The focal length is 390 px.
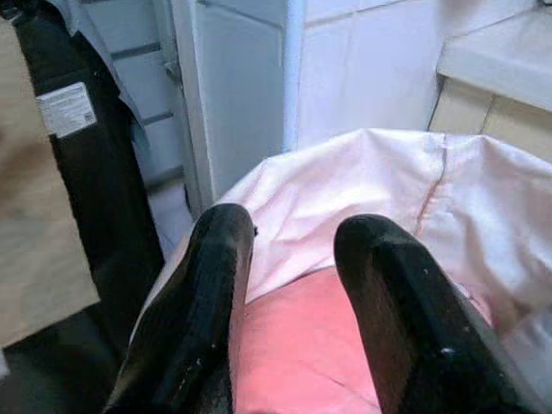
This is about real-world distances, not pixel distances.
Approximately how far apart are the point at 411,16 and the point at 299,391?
1.124ft

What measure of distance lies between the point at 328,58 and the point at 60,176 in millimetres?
297

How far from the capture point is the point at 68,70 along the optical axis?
382 millimetres

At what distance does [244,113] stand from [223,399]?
13.00 inches

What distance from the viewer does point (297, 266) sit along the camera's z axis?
39.6 cm

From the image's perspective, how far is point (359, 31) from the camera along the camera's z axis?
323mm

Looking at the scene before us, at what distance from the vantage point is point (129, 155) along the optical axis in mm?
474

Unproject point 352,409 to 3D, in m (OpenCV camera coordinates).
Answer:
(0.061, 0.162, 0.316)

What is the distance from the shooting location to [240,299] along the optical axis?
0.250 ft

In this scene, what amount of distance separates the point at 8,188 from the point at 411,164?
0.391 meters

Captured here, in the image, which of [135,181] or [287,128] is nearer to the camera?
[287,128]

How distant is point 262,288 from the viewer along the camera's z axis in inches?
14.99

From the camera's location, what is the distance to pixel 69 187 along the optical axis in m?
0.422

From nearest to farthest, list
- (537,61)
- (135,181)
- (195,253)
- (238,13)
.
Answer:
(195,253) < (238,13) < (537,61) < (135,181)

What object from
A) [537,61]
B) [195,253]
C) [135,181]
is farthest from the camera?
[135,181]

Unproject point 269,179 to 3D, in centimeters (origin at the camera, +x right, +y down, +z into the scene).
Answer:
(-0.6, -2.3, 33.2)

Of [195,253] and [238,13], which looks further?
[238,13]

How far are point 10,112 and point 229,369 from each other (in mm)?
393

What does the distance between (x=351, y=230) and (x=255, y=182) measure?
228 millimetres

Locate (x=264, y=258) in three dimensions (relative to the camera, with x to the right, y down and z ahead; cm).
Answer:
(-1.1, 4.7, 36.7)

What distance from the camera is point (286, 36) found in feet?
0.936

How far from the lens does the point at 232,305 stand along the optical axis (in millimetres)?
65
